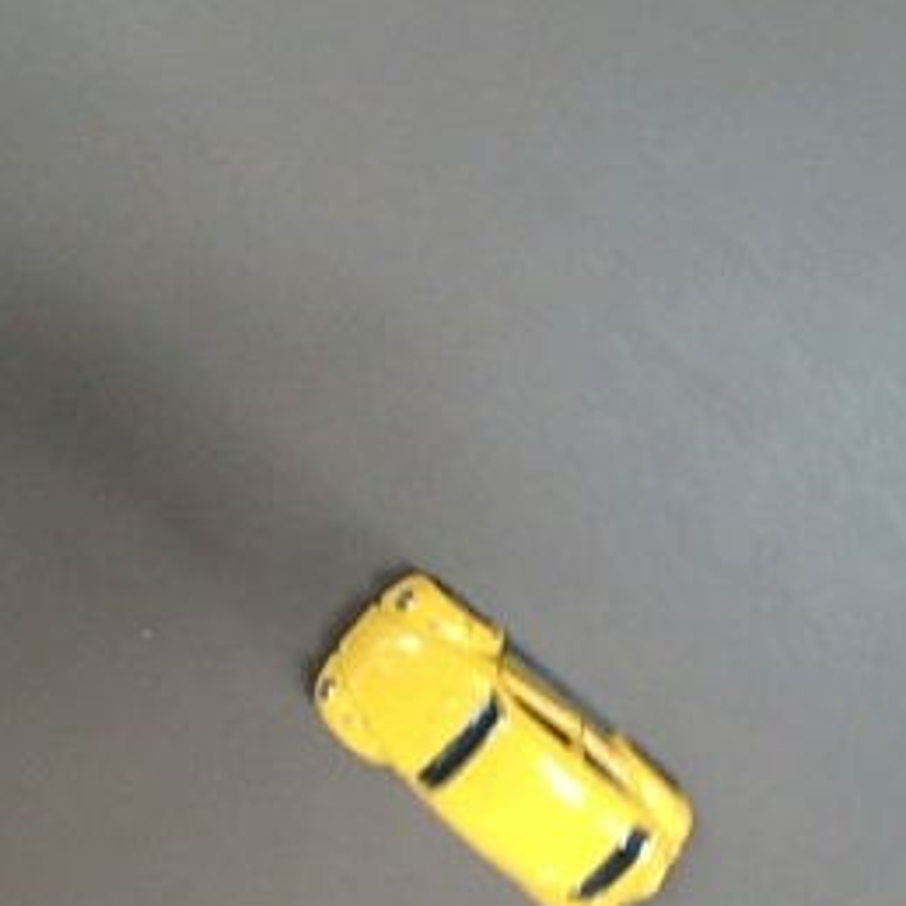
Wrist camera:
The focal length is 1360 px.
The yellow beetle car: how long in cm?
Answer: 9.8 centimeters
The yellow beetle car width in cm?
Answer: 4.3 centimeters
